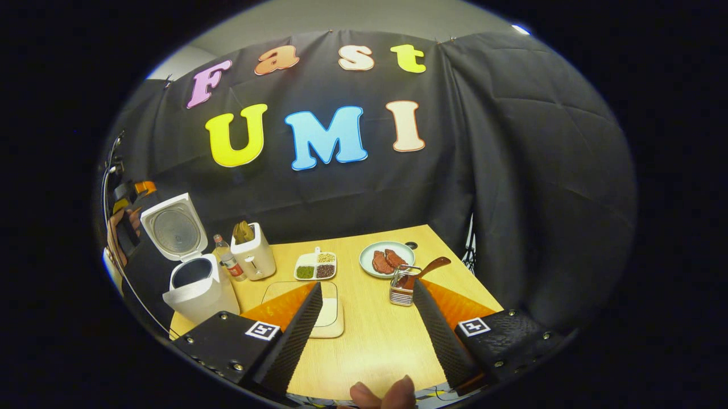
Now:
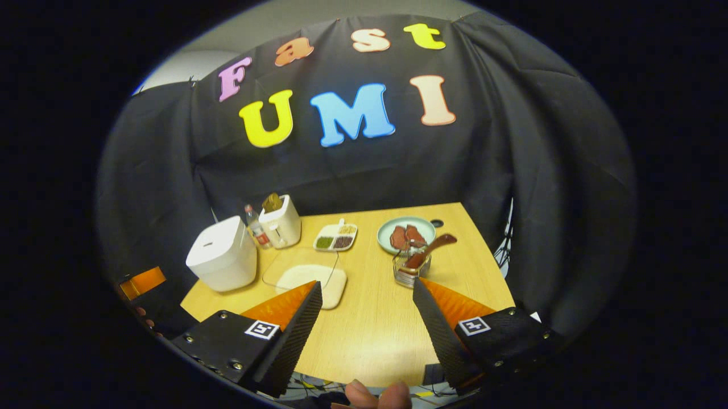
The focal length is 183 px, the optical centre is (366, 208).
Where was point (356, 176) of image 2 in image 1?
[326, 202]
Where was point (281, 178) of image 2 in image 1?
[247, 203]
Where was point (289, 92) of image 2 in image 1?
[263, 106]
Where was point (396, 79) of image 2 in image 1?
[374, 103]
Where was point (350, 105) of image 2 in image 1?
[326, 128]
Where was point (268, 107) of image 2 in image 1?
[239, 121]
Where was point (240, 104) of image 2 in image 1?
[209, 114]
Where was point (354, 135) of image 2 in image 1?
[326, 159]
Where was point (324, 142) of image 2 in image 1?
[295, 165]
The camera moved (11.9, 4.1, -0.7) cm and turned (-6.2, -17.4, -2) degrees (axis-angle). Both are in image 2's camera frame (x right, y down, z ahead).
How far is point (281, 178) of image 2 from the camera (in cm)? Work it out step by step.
Same point in image 1: (247, 203)
Lens distortion: too large to triangulate
Estimated depth ≈ 83.8 cm
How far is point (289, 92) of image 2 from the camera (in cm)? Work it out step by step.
Same point in image 1: (263, 106)
Lens distortion: too large to triangulate
Estimated depth ≈ 61.4 cm
